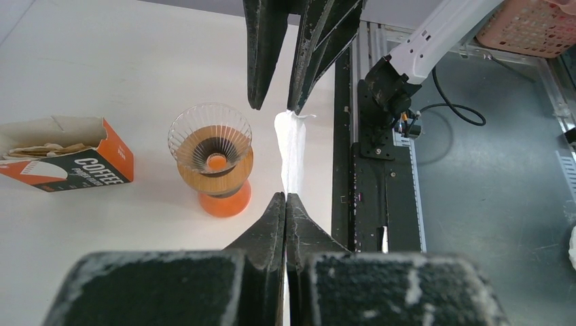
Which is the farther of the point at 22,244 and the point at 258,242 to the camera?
the point at 22,244

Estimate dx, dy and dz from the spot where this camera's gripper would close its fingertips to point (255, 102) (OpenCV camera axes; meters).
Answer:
(-0.018, -0.054, 0.023)

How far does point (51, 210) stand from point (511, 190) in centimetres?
84.5

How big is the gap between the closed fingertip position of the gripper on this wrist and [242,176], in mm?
237

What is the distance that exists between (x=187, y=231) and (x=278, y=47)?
1.251 feet

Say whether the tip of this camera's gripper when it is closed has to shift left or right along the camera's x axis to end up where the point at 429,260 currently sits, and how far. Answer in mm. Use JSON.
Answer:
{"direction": "right", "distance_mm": 18}

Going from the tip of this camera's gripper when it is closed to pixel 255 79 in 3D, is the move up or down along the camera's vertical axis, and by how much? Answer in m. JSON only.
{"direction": "up", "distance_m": 0.066}

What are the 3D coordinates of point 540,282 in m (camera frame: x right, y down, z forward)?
(0.441, 0.209, 0.509)

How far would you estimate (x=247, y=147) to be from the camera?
37.7 cm

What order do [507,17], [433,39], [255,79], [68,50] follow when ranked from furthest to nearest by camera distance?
1. [507,17]
2. [68,50]
3. [433,39]
4. [255,79]

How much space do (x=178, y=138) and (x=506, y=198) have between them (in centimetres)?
62.0

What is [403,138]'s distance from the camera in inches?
23.89

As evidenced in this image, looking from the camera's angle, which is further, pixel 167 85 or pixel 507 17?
pixel 507 17

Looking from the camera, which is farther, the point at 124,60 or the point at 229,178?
the point at 124,60

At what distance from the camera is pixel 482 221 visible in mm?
549

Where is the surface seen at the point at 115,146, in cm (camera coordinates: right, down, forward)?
(-25.8, -2.6, 43.1)

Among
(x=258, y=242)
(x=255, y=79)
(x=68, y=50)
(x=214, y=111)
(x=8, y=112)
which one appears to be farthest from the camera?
(x=68, y=50)

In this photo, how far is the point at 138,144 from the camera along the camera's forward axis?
53.5cm

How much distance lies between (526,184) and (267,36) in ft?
2.219

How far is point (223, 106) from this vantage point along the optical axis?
0.360 m

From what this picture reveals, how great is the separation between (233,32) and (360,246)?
0.556 m

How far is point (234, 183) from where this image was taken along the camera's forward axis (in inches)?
14.72

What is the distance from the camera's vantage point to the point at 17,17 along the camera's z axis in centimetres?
62.7

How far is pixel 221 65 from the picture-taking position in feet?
2.102

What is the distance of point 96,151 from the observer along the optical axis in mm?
386

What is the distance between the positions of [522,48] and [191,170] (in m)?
0.897

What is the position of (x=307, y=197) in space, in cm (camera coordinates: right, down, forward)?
(3.2, 6.2, 52.9)
